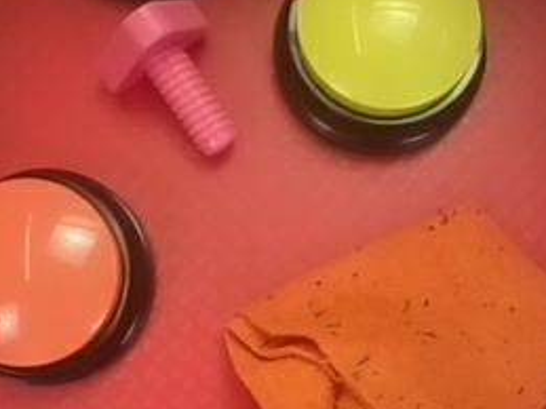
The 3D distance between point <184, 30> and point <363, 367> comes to 0.145 metres.
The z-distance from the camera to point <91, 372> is 0.279 metres.
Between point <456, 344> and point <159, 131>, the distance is 0.150 metres.
